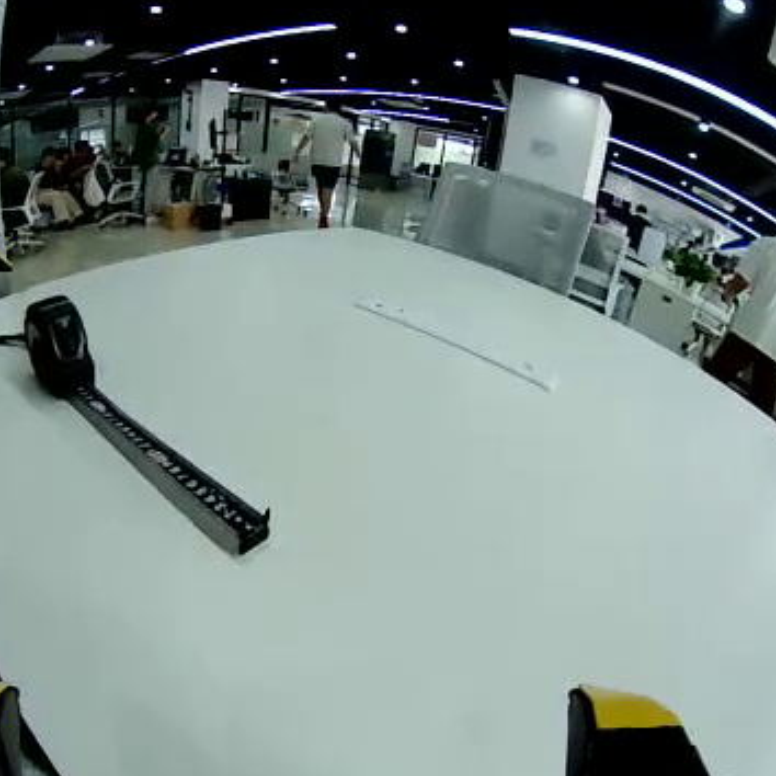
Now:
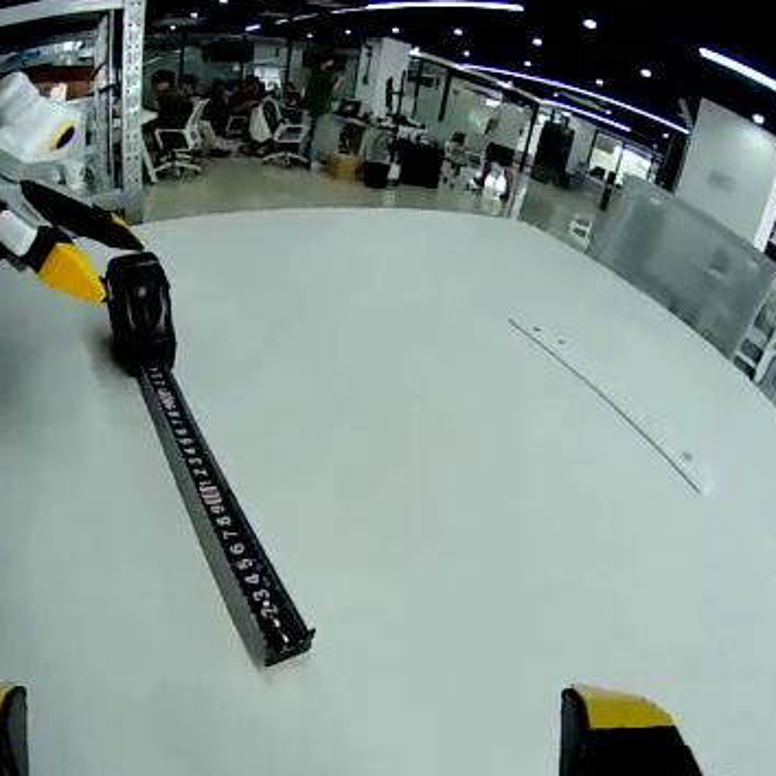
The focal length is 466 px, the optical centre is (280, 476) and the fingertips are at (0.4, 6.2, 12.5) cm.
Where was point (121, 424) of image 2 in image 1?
[65, 431]
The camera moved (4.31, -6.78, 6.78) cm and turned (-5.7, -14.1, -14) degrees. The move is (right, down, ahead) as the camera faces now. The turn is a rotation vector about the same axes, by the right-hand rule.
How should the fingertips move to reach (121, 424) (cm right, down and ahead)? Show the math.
Match in image 1: (65, 431)
Lens distortion: too large to triangulate
Depth by eye ≈ 31.6 cm
Right of the camera ≈ -11.3 cm
Down from the camera ≈ -3.7 cm
Offset = (right, down, depth) - fingertips = (-11.3, -3.7, 31.6) - (0.4, 6.2, 12.5) = (-11.7, -9.9, 19.1) cm
Would the fingertips close on that exact spot? no
